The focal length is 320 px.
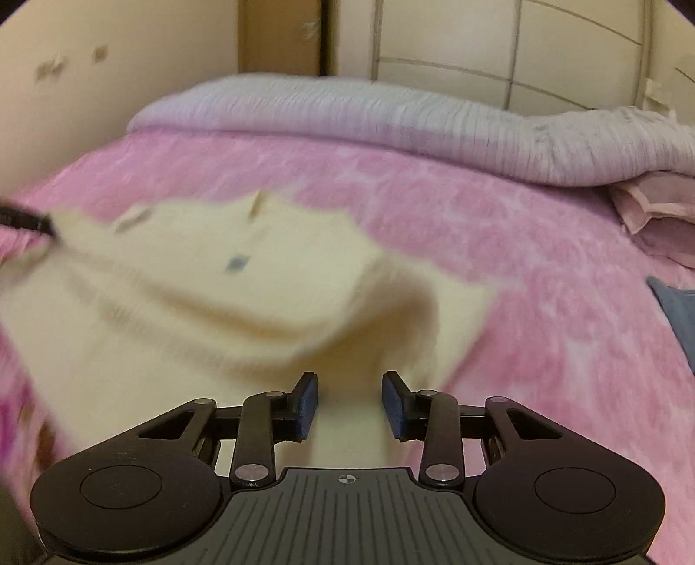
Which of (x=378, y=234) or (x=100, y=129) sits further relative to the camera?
(x=100, y=129)

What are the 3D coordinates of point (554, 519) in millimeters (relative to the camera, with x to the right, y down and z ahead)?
(37, 38, 35)

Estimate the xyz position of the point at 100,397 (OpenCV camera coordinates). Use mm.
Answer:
(-160, 68, 164)

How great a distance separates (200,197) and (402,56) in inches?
64.38

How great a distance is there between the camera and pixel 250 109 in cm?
71.0

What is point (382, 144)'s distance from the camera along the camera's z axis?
2.030 feet

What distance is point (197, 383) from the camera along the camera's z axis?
0.165m

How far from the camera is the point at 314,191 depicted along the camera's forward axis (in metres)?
0.443

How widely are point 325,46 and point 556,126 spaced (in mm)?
1554

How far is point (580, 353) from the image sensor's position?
21.1cm

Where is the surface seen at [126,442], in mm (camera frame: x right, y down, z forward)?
(-49, 34, 57)

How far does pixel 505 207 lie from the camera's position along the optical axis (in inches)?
16.60

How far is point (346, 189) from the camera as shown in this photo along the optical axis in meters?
0.447

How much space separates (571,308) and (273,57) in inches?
77.96

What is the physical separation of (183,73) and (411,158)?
162.3 cm

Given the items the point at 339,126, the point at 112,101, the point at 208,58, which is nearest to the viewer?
the point at 339,126

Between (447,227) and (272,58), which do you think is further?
(272,58)

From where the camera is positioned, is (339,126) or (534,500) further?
(339,126)

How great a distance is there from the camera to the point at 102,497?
3.8cm

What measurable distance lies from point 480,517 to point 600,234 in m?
0.548

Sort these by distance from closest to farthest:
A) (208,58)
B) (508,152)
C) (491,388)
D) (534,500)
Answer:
(534,500), (491,388), (508,152), (208,58)

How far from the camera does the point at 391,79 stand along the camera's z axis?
150.9cm

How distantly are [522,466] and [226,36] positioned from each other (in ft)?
7.417
